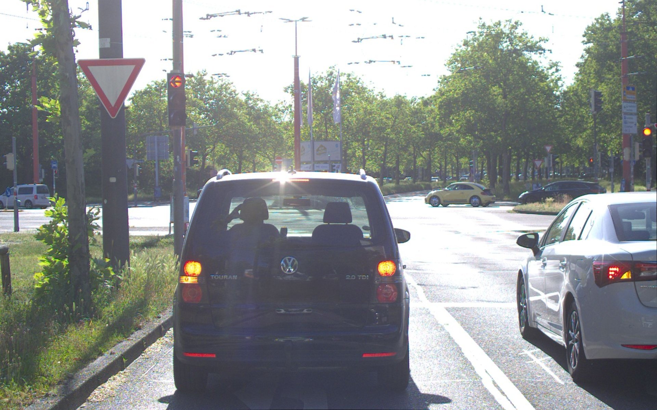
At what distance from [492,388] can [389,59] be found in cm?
2827

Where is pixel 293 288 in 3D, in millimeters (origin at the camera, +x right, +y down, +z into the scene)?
(-227, 593, 8008)

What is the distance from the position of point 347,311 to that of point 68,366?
2388 millimetres

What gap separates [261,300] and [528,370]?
298cm

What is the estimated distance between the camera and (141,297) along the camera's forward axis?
43.1 feet

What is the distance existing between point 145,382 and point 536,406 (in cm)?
303

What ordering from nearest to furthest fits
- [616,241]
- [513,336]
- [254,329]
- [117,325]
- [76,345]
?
[254,329] → [616,241] → [76,345] → [117,325] → [513,336]

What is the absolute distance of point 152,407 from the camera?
26.7 ft

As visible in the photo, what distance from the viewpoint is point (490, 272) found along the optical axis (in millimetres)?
21091

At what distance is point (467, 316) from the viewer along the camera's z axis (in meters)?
13.8

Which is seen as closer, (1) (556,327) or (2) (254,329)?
(2) (254,329)

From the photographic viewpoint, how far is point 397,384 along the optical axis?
332 inches

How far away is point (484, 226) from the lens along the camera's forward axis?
137 ft

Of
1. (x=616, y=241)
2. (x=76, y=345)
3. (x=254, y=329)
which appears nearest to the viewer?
(x=254, y=329)

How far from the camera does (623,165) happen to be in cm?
7837

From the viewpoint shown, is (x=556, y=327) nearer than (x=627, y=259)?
No

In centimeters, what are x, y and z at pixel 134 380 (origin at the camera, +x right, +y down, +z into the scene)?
(-151, 141, 923)

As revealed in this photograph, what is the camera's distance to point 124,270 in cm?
1375

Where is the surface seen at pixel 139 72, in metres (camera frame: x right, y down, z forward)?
(-2.32, -1.58, 14.53)

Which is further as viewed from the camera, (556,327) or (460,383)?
(556,327)

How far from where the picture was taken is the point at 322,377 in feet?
29.2

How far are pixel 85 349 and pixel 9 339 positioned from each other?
64cm

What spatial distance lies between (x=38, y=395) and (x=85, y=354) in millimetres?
1896
